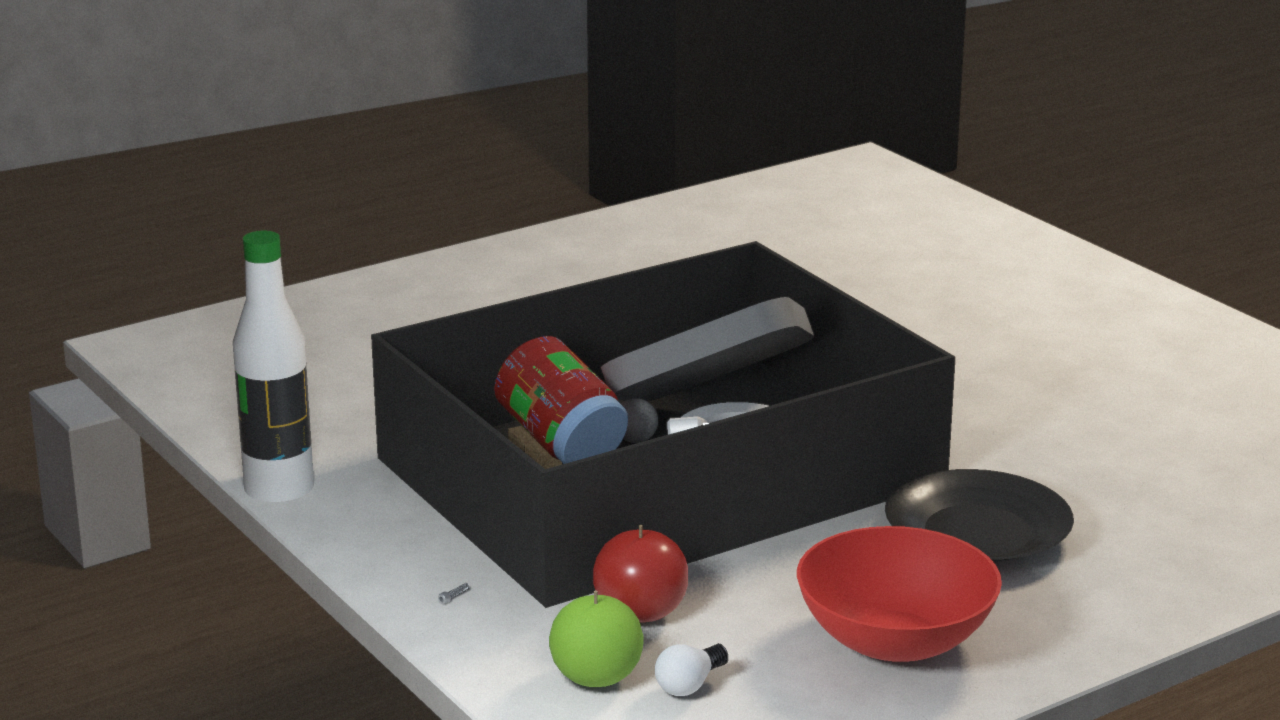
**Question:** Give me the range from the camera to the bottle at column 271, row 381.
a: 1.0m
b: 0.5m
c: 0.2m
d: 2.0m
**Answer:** d

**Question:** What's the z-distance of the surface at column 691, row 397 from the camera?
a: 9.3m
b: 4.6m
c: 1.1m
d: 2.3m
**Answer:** d

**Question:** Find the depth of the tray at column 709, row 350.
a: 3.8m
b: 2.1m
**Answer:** b

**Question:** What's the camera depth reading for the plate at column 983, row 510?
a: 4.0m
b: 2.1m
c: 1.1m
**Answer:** b

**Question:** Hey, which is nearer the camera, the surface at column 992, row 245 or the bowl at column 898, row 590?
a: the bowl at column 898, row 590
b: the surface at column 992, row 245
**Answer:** a

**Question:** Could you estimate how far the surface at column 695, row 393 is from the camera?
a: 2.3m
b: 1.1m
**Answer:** a

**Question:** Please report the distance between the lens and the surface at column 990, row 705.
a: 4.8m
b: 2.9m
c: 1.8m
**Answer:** c

